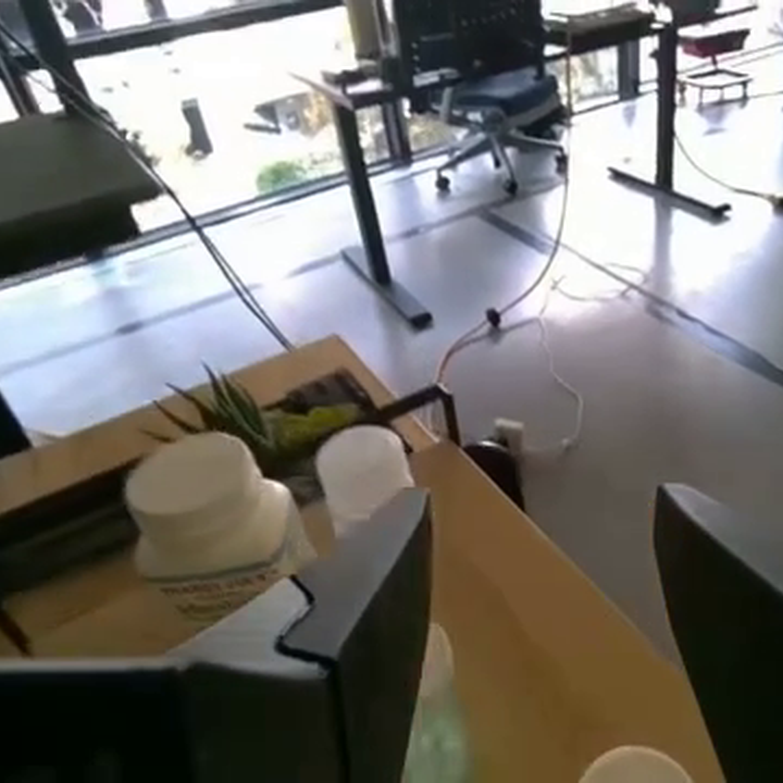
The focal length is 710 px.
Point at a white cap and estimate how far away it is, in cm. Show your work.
Position in the image: (196, 481)
Endpoints: (132, 512), (253, 460)
Span in pixels = √((253 − 132)² + (512 − 460)²) = 132 px
Physical span ≈ 3.8 cm
Depth = focal length × physical span ÷ span in pixels = 710 × 3.8 ÷ 132 = 20.4 cm
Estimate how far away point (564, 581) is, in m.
0.275
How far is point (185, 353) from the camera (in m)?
2.473
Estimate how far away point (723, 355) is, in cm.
207.3
